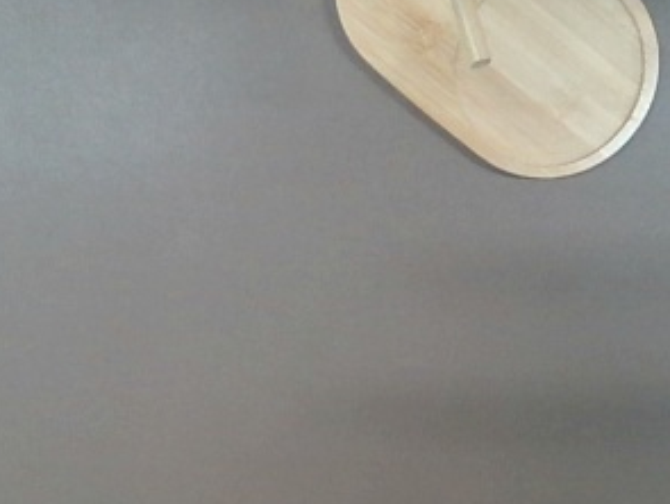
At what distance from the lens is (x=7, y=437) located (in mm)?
588

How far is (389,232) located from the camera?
58.8 cm

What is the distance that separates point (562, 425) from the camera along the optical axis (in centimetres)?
60.5

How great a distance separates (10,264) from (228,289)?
14.7 centimetres

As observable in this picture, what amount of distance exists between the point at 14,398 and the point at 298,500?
0.684ft

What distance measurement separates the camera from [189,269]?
0.584 metres

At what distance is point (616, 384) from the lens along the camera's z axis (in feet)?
1.982

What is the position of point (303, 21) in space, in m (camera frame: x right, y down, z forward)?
(-0.021, -0.145, 0.573)

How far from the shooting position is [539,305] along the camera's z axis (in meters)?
0.597

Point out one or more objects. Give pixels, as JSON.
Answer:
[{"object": "rack", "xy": [493, 12]}]

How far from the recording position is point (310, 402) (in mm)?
596

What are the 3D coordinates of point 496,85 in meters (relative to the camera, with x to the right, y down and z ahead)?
(0.101, -0.104, 0.575)

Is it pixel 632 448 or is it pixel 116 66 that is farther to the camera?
pixel 632 448

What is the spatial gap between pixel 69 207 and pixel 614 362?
0.379 meters

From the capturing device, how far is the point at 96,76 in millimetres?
570

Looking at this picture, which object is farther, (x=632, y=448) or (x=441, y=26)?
(x=632, y=448)

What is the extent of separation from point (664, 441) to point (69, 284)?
0.420 m
